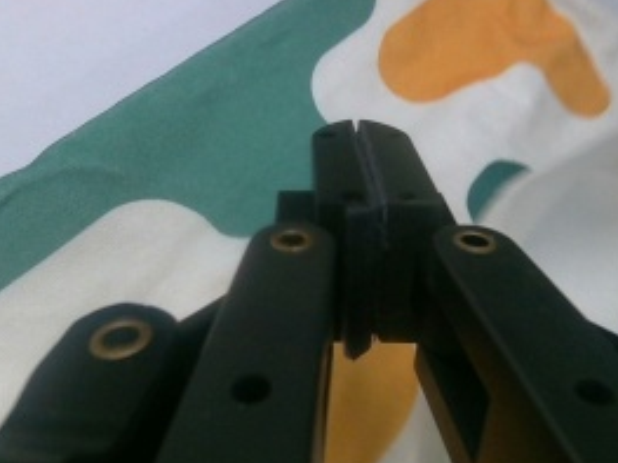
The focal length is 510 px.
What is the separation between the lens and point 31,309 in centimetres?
18.6

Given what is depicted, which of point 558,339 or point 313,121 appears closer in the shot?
point 558,339

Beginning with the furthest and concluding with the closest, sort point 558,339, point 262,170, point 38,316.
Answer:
point 262,170 → point 38,316 → point 558,339

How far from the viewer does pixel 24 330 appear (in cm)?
18.1

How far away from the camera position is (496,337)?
62mm

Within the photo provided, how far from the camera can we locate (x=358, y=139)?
4.77 inches

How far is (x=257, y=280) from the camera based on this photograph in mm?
74

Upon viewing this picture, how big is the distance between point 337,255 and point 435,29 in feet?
0.809

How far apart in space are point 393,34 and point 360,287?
230mm

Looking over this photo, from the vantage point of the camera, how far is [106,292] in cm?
19.2

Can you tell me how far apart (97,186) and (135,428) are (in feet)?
0.590

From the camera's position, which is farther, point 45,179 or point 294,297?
point 45,179

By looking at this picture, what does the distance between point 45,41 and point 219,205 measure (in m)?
0.139

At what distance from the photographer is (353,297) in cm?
9.1

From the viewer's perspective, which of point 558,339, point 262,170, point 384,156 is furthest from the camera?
point 262,170

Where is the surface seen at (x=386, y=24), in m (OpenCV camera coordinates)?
(0.044, -0.118, 0.286)

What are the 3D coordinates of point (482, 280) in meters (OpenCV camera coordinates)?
(0.025, 0.007, 0.072)

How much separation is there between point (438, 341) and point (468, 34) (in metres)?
0.252

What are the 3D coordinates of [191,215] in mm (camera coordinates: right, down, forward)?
(-49, -7, 214)

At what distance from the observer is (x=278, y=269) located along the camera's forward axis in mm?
77

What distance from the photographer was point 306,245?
3.26 inches

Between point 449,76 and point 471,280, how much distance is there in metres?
0.224

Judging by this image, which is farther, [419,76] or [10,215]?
[419,76]
